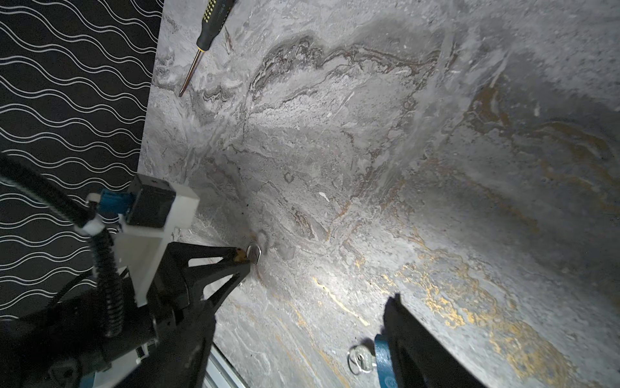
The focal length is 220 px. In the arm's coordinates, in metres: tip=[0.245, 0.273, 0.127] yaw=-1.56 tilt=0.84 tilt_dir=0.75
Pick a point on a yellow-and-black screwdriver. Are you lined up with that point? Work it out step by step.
Yellow-and-black screwdriver: at (210, 30)
Where the gripper would land if lowered vertically: (377, 263)
Error right in the image: about -0.238 m
Error up in the image: about 0.310 m
Image right, in the arm's axes = (cos(yaw), sin(yaw)) = (cos(-1.56), sin(-1.56)) = (0.011, -1.000)
Image up, in the arm's axes = (-sin(yaw), cos(yaw)) = (1.000, 0.011)
Move = error right * image right + error up * image up = -0.238 * (0.011, -1.000) + 0.310 * (1.000, 0.011) = (0.307, 0.241) m
Goal = tip + move = (0.245, 0.273) + (0.307, 0.241) = (0.552, 0.514) m
Length of the move = sqrt(0.307^2 + 0.241^2) = 0.390 m
Lined up (within 0.02 m)? 0.390 >= 0.02, so no
